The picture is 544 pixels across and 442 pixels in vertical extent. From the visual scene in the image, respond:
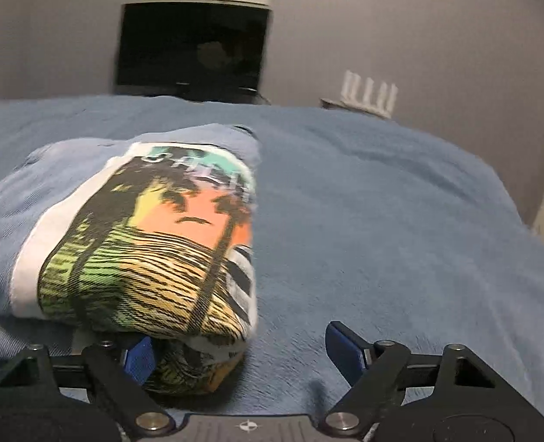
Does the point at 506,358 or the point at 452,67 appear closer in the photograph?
the point at 506,358

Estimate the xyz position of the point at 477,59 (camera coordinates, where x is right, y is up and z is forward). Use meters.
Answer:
(1.225, 0.973, 1.482)

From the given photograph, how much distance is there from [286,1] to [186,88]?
0.71 metres

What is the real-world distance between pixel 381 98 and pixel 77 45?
1743 mm

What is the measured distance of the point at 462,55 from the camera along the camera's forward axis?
1.49 metres

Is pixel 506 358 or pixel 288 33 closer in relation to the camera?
pixel 506 358

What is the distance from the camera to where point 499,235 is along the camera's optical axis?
471 millimetres

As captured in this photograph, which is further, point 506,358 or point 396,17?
point 396,17

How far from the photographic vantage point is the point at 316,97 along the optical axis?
1.65 m

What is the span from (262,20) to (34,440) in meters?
1.67

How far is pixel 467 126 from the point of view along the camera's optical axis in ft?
5.42

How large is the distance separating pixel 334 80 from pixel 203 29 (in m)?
0.71

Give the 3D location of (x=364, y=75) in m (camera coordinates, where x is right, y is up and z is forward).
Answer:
(0.502, 0.779, 1.590)

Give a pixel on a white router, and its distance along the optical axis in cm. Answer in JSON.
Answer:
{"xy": [367, 101], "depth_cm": 164.6}

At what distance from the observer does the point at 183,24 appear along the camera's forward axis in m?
1.36

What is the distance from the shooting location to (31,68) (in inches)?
58.38

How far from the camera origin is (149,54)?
4.612ft

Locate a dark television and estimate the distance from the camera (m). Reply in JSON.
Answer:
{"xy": [194, 51], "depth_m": 1.421}

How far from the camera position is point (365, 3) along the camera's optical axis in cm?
142.2
